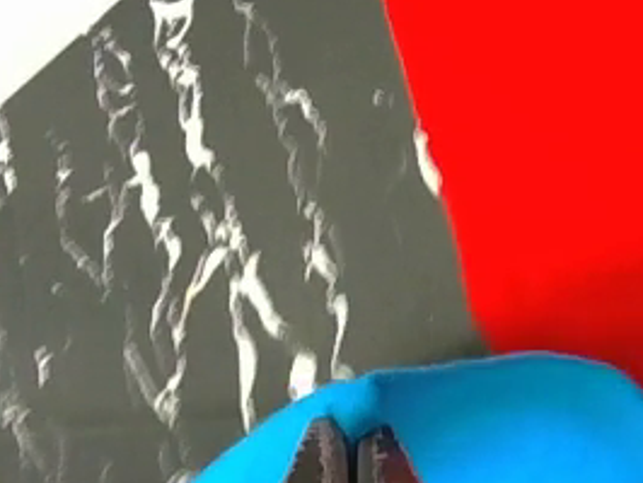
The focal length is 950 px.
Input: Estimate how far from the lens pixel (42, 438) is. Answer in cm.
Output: 42.5 cm
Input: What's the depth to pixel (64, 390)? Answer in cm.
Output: 41.7 cm
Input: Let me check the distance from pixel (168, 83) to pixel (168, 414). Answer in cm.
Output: 13.1 cm
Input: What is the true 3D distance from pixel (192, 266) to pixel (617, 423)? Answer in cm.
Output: 19.0 cm
